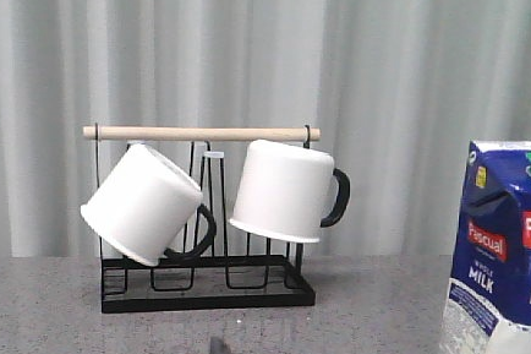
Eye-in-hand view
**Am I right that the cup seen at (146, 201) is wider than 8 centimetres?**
Yep

